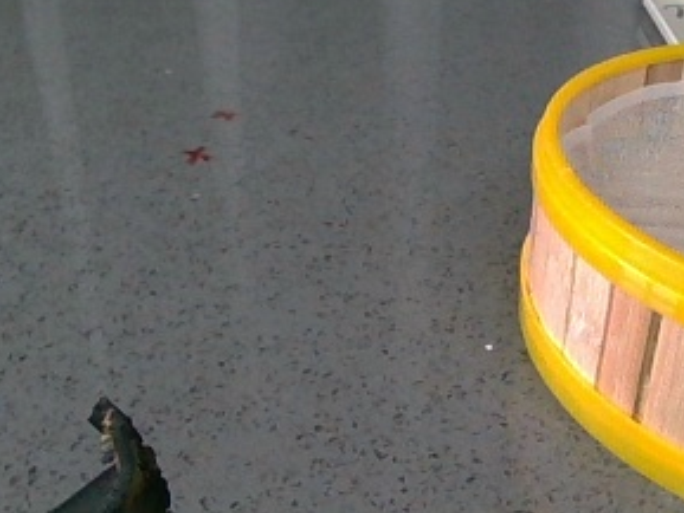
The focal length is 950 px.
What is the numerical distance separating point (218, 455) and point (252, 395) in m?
0.026

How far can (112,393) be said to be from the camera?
0.954 feet

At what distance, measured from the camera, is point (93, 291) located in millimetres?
341

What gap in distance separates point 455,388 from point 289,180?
0.156 meters

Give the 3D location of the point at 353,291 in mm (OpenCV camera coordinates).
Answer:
(5, 13, 336)

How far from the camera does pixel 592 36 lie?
591mm

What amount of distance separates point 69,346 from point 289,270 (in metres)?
0.080

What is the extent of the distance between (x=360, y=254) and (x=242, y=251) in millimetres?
44

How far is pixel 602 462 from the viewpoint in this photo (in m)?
0.256

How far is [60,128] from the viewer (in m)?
0.466

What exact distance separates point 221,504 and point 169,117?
0.268m

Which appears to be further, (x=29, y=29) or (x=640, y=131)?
(x=29, y=29)

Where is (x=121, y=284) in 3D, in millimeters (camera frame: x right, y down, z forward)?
(-76, 10, 344)

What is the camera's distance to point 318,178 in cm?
41.4

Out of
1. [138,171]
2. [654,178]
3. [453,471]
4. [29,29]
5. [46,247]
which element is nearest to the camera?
[453,471]

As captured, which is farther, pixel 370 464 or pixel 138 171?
pixel 138 171

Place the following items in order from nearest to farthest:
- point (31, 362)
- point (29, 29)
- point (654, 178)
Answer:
point (31, 362) < point (654, 178) < point (29, 29)

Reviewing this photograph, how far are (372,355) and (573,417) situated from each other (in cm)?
6.8

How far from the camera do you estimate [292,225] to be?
37.9 centimetres

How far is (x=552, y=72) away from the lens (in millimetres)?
531

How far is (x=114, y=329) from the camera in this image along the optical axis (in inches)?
12.62

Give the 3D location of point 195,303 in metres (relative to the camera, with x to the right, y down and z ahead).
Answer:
(-0.049, 0.016, 0.332)

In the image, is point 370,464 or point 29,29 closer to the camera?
point 370,464
